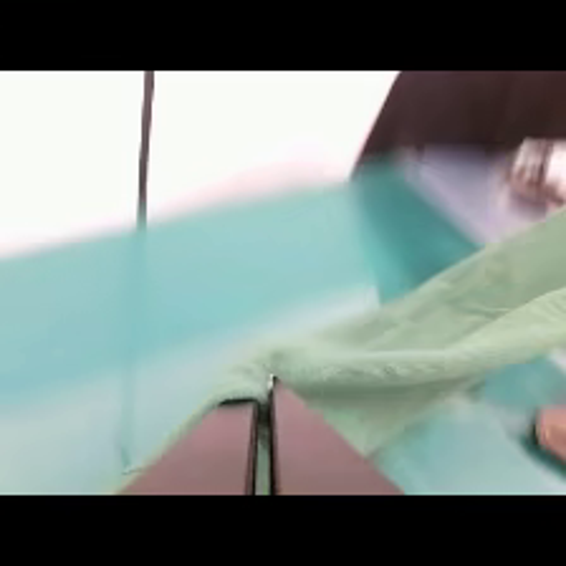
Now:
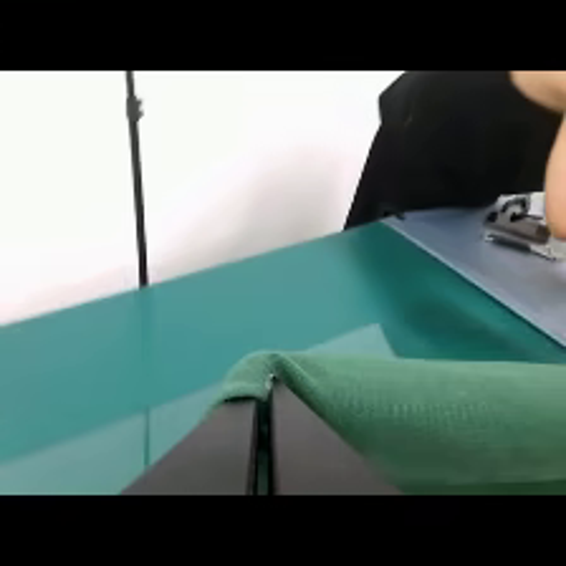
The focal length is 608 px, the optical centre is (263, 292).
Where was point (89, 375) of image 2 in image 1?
[79, 322]
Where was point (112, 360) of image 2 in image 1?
[104, 307]
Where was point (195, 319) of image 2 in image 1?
[194, 270]
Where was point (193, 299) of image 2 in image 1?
[192, 247]
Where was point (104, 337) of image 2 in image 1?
[96, 281]
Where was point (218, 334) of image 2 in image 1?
[218, 288]
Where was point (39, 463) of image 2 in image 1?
[23, 416]
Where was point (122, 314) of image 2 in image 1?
[116, 258]
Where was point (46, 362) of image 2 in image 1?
[33, 305]
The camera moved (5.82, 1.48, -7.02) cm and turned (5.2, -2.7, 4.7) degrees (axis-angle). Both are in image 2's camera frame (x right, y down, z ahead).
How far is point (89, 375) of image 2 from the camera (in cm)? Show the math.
Same point in image 1: (79, 322)
Lens distortion: small
Without the rotation = (79, 322) rotated by (-5.2, 2.7, -4.7) degrees = (114, 391)
Shift in x = 114 - 89 = 25 px
Pixels from centre = 114 - 263 = -149 px
Depth = (focal length * move right - pixels from centre * move ahead) / shift = (608 * 5.82 - (-149) * (-7.02)) / 25 = (3538.56 - 1045.98) / 25 = 2492.58 / 25 = 99.7 cm
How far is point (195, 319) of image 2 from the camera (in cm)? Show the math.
Same point in image 1: (194, 270)
Lens distortion: small
Without the rotation = (194, 270) rotated by (-5.2, 2.7, -4.7) degrees = (224, 330)
Shift in x = 224 - 195 = 29 px
Pixels from centre = 224 - 263 = -39 px
Depth = (focal length * move right - pixels from centre * move ahead) / shift = (608 * 5.82 - (-39) * (-7.02)) / 29 = (3538.56 - 273.78) / 29 = 3264.78 / 29 = 112.6 cm
